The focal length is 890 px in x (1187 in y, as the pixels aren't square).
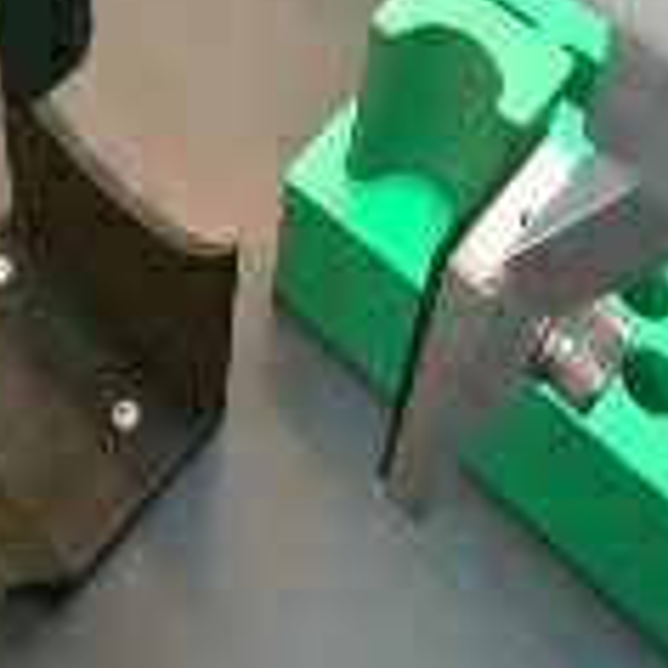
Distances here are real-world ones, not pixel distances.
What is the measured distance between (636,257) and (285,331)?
0.889 feet

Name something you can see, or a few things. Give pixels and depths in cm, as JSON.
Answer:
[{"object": "fixture", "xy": [31, 393], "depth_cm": 32.4}]

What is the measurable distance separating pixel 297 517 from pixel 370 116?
4.42 inches

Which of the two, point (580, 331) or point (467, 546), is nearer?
point (580, 331)

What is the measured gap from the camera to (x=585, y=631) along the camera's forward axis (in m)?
0.326

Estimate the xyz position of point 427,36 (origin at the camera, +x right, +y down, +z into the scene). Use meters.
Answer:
(0.030, -0.075, 0.315)

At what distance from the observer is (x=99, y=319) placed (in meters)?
0.346

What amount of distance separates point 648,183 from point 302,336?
0.898 ft

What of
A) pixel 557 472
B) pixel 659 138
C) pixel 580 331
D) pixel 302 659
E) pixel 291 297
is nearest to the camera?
pixel 659 138

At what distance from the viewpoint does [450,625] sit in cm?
31.8

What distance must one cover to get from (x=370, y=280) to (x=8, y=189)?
0.167 meters

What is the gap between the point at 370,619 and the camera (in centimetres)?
31.3

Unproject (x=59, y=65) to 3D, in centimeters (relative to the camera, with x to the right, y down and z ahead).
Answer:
(-5.1, -3.8, 16.1)

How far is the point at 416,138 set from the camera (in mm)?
340

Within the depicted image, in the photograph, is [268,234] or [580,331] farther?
[268,234]

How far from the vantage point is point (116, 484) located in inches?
12.31

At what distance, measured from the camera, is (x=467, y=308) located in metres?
0.117

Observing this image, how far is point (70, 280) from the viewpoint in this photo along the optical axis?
0.353 meters
